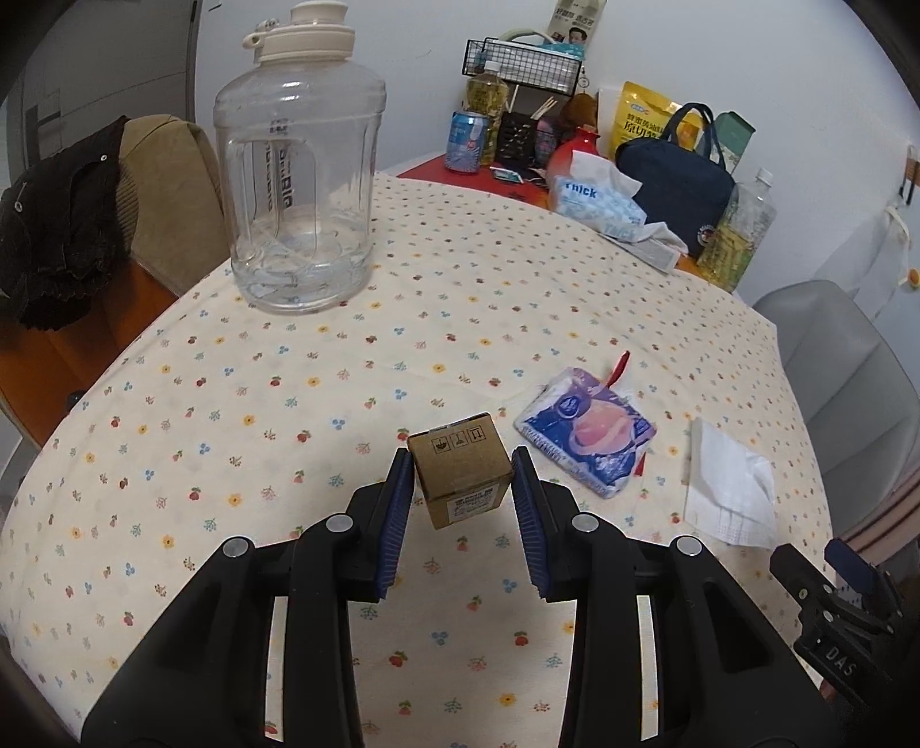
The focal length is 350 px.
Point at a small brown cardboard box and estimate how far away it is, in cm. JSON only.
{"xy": [460, 474], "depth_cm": 11.4}
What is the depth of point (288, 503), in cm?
15.1
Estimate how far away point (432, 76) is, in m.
0.689
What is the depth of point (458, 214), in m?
0.412
